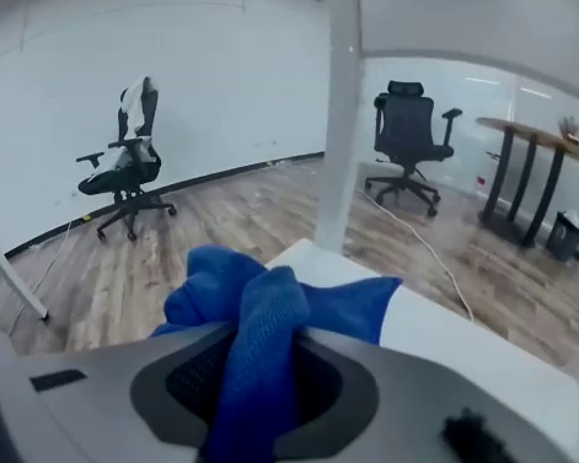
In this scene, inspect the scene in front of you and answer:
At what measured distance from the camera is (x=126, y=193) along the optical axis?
1074 millimetres

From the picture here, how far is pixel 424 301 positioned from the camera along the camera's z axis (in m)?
0.15

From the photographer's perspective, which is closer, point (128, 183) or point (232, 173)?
point (128, 183)

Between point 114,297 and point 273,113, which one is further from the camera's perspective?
point 273,113

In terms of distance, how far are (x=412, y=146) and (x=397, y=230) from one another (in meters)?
0.59

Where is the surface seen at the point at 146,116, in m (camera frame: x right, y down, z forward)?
(-1.035, -0.876, 0.994)

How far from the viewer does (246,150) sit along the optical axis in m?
2.22

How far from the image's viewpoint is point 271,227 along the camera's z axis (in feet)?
3.59

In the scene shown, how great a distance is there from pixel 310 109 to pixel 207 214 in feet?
7.42

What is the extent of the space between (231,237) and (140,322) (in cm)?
62.6

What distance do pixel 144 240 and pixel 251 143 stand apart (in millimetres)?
1779

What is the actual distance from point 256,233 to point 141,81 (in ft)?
4.80

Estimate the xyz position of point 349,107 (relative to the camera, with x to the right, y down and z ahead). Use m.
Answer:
(0.051, -0.099, 0.132)

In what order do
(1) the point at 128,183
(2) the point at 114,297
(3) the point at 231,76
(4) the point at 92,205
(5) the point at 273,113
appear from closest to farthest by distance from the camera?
(2) the point at 114,297 → (1) the point at 128,183 → (4) the point at 92,205 → (3) the point at 231,76 → (5) the point at 273,113

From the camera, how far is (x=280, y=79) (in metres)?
2.02

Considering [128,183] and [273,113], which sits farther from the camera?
[273,113]

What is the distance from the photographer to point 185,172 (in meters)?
1.86

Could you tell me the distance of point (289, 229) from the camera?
3.554ft

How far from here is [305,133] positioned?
2613 mm

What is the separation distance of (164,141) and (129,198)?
872 mm

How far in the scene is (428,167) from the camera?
1.99 metres

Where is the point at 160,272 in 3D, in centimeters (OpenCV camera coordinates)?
(-62.7, 20.5, 76.5)

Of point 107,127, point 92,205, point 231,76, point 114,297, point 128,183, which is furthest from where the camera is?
point 231,76
